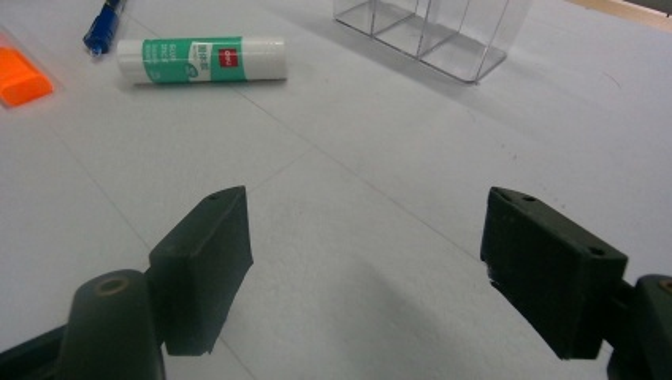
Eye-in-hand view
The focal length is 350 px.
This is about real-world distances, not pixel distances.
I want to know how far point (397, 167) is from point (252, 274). approx. 90mm
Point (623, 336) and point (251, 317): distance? approx. 110mm
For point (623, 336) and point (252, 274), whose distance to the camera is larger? point (252, 274)
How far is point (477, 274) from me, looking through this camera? approx. 144mm
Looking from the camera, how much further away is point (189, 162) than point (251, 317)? approx. 47mm
